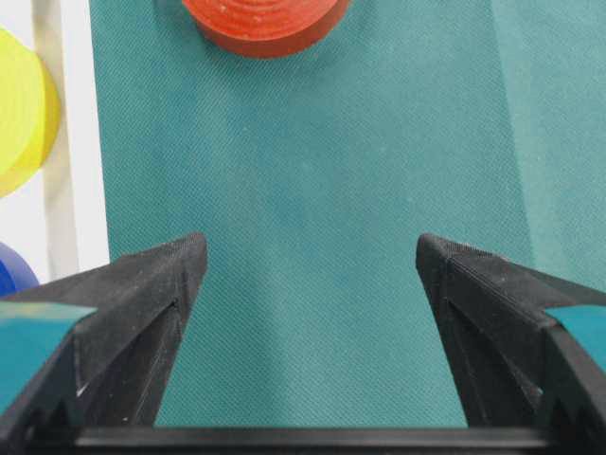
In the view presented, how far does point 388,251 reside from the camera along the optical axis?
0.772 feet

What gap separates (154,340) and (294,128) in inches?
5.12

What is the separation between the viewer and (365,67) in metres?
0.25

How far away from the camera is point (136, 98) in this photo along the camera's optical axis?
25.3 cm

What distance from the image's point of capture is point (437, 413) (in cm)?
22.5

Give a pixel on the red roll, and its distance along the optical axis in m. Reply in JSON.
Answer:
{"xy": [265, 23], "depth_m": 0.233}

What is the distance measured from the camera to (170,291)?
0.459 feet

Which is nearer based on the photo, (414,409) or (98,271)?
(98,271)

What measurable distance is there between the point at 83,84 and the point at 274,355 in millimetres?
122

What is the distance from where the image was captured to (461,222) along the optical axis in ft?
0.77

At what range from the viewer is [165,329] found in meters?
0.14

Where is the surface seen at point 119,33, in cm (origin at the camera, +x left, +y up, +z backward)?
(7.4, 8.1, -25.8)

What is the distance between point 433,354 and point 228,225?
0.09 metres

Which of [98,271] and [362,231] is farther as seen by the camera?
[362,231]

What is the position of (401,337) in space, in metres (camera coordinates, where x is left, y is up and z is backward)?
(-0.041, -0.044, -0.230)

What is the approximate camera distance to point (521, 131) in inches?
9.32
